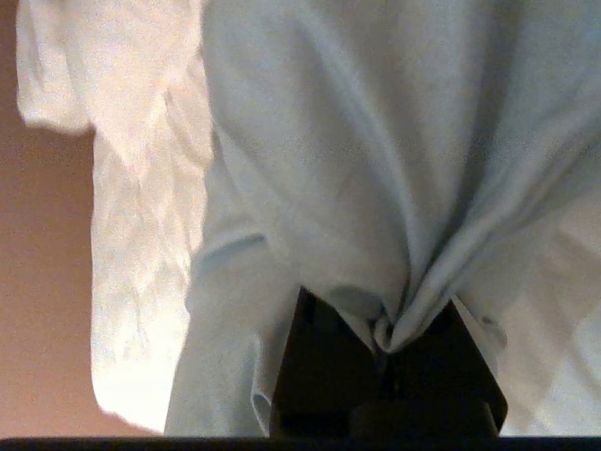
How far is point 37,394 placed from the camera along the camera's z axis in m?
1.826

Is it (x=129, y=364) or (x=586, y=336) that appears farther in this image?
(x=129, y=364)

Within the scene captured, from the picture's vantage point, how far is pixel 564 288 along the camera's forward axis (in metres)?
0.257

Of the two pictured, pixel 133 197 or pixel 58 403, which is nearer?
pixel 133 197

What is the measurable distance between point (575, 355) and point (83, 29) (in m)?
0.988

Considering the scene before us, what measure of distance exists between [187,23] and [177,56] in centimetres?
7.9

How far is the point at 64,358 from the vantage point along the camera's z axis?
191.5 centimetres

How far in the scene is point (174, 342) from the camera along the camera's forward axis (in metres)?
0.739

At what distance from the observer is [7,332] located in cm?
182.2

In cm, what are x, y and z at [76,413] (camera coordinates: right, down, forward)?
(-100.1, 84.2, 188.9)

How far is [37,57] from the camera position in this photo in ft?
3.801

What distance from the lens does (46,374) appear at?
1862 mm

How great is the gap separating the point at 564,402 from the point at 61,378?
6.984ft

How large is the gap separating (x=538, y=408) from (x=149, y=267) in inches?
31.82

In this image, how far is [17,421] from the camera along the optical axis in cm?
176.3

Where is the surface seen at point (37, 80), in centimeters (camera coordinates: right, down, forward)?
(-74.4, -41.3, 120.9)

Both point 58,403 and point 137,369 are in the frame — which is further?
point 58,403

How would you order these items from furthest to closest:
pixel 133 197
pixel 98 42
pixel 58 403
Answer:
1. pixel 58 403
2. pixel 133 197
3. pixel 98 42

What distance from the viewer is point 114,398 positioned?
1008mm

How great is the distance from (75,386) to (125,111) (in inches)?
60.66

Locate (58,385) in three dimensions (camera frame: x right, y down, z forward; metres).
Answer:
(-1.070, 0.712, 1.880)

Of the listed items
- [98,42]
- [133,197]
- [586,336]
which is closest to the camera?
[586,336]

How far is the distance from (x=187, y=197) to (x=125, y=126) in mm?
301
